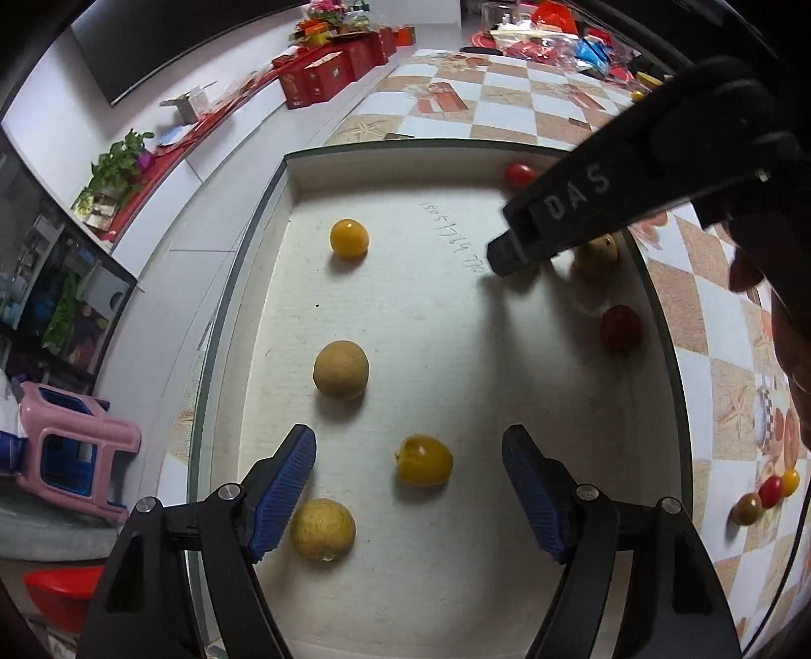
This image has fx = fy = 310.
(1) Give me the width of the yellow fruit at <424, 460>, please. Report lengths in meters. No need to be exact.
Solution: 0.02 m
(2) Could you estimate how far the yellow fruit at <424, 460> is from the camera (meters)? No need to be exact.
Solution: 0.11 m
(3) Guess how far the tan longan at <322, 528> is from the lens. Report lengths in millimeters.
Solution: 97 mm
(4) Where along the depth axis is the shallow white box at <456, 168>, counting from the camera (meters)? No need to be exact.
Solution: 0.18 m
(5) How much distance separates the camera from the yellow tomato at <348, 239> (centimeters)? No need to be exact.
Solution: 16 cm
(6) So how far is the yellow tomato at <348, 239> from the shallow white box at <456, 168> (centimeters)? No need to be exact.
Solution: 9 cm
